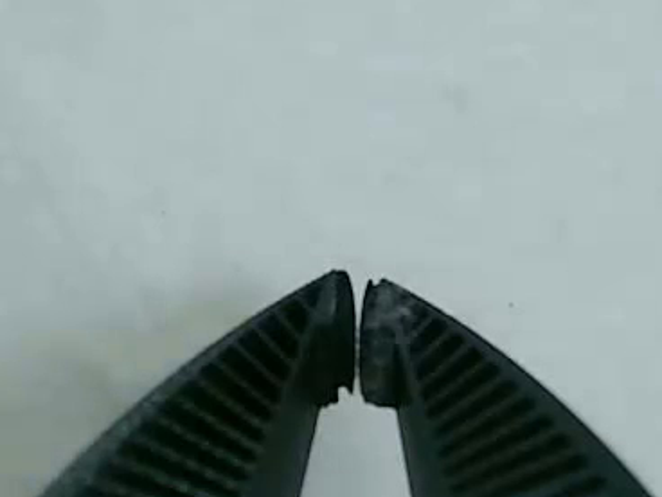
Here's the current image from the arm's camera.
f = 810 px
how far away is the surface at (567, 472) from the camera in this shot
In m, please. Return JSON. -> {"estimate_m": 0.091}
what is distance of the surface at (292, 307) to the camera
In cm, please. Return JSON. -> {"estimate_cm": 12.3}
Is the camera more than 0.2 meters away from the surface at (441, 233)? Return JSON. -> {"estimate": false}
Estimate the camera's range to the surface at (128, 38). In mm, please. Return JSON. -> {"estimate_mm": 145}
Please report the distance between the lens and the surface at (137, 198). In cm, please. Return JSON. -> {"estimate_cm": 14.6}
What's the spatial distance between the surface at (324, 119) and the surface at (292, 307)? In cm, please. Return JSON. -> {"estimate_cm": 4.3}
